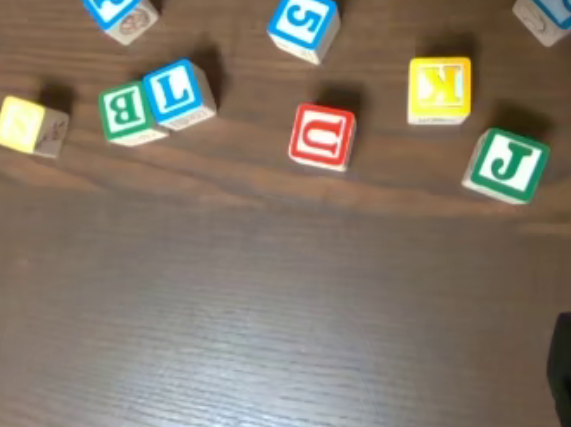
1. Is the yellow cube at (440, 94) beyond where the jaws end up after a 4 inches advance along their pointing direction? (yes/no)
Yes
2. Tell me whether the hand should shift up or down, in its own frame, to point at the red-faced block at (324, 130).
down
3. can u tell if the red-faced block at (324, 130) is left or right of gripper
right
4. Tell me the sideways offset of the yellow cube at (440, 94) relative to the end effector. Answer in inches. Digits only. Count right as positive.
3.9
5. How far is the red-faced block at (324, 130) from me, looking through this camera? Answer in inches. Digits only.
11.8
